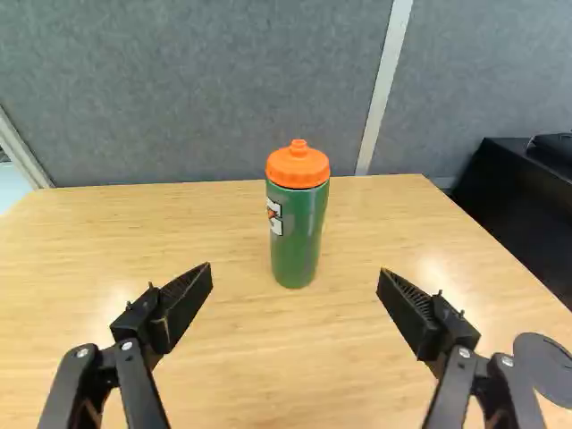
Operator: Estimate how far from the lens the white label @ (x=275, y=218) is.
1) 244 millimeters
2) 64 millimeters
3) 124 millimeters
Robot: 1)
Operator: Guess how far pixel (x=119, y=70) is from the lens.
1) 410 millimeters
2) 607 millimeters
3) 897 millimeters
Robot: 1)
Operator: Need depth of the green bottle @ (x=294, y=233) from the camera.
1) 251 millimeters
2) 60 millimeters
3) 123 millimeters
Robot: 1)
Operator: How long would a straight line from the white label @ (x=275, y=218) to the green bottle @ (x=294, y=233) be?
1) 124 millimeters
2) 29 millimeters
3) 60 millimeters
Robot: 2)
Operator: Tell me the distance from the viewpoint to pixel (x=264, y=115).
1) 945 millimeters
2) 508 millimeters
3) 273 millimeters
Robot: 2)
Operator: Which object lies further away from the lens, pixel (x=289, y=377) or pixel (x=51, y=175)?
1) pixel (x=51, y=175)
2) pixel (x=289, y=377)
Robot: 1)
